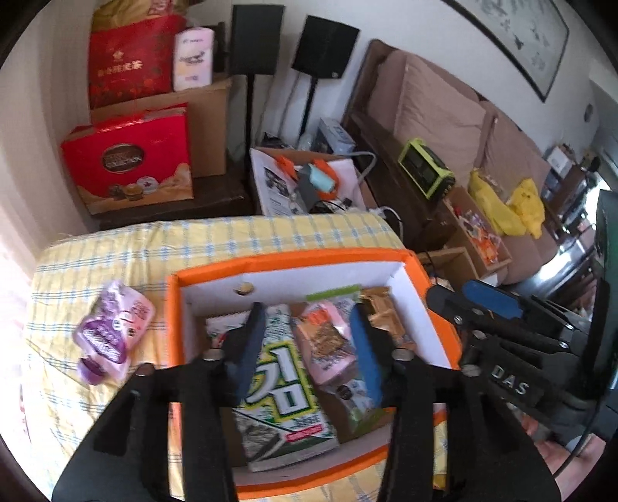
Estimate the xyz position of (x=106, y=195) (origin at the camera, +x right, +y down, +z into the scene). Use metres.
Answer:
(-0.504, -0.135, 0.434)

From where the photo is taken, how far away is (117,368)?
16.2 cm

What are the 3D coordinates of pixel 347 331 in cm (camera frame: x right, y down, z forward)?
(4.0, 8.2, 22.6)

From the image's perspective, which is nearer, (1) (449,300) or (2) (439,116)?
(1) (449,300)

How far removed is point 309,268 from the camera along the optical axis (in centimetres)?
23.1

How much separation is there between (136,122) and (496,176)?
4.943 ft

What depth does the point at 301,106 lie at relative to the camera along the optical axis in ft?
2.82

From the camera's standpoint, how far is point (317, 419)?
0.16 metres

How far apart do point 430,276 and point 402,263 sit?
32.4 cm

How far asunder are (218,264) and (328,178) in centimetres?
54.5

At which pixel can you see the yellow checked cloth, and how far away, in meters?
[232,239], 0.298 meters

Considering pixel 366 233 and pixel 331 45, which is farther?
pixel 331 45

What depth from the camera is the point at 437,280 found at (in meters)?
0.52

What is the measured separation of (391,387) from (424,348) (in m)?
0.20

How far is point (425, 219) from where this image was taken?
19.32 inches

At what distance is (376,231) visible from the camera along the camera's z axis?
0.36m

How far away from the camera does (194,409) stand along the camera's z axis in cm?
4.8

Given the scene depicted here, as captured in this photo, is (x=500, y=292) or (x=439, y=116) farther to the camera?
(x=439, y=116)
